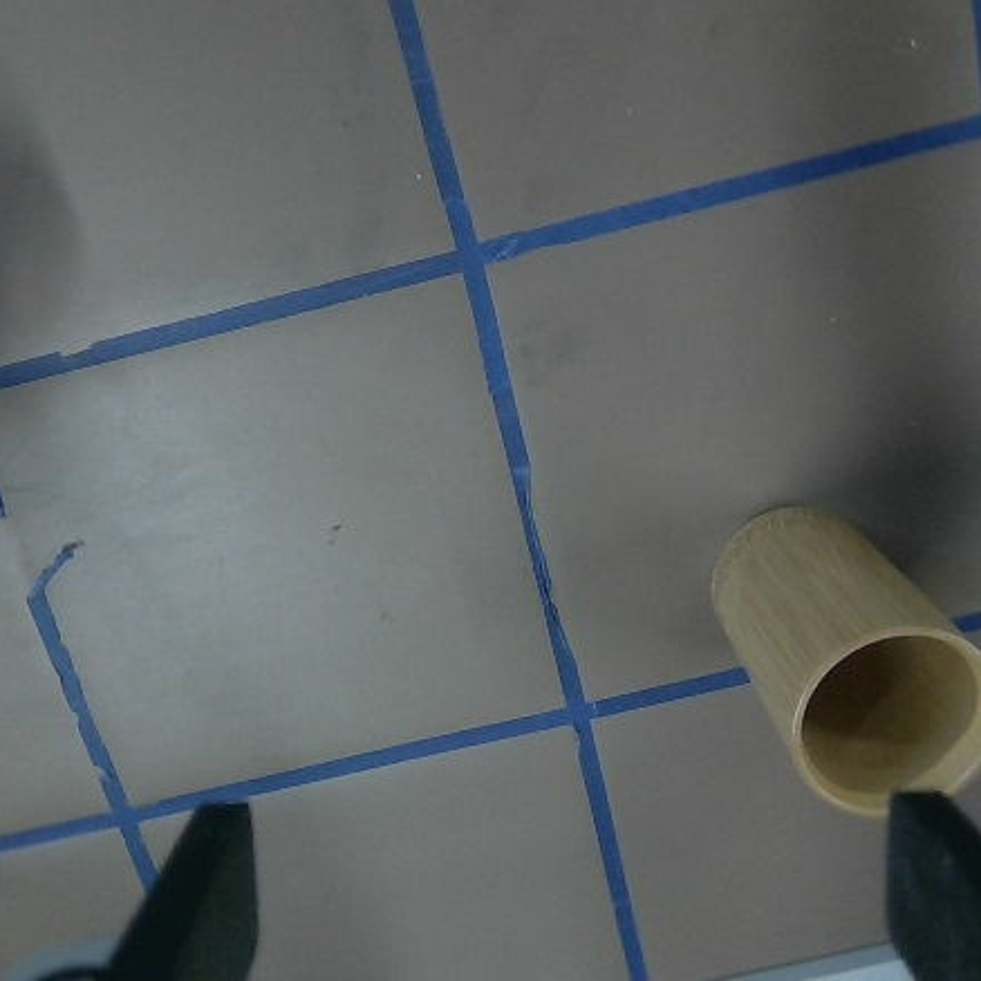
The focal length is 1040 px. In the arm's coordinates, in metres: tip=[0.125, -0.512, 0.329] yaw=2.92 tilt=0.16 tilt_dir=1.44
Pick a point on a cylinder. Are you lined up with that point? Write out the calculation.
Cylinder: pixel (881, 702)
Going straight down, the gripper lands at: (502, 391)
Error right in the image ≈ 0.166 m
Error up in the image ≈ -0.134 m
Image right, in the arm's axes = (cos(yaw), sin(yaw)) = (cos(2.92), sin(2.92)) = (-0.976, 0.220)
Image up, in the arm's axes = (-sin(yaw), cos(yaw)) = (-0.220, -0.976)
Move = error right * image right + error up * image up = 0.166 * (-0.976, 0.220) + (-0.134) * (-0.220, -0.976) = (-0.133, 0.167) m
Target = tip + move = (0.125, -0.512) + (-0.133, 0.167) = (-0.008, -0.345) m
Distance to move = sqrt((-0.133)^2 + 0.167^2) = 0.213 m
Lined up (within 0.02 m)? 0.213 >= 0.02, so no
